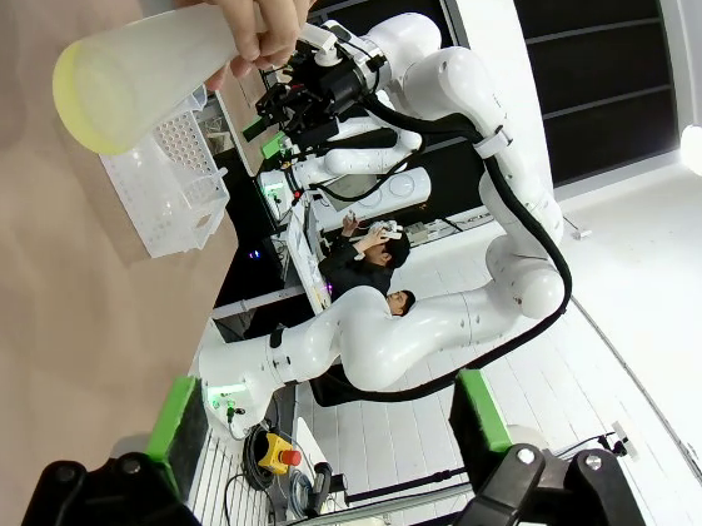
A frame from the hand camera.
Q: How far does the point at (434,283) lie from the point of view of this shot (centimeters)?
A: 443.6 cm
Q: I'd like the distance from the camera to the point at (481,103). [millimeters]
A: 586 mm
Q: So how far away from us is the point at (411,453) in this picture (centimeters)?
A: 288.6 cm
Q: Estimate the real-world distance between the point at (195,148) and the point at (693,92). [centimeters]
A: 591.8 cm
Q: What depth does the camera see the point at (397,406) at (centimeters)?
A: 329.0 cm
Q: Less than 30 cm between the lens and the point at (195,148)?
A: no
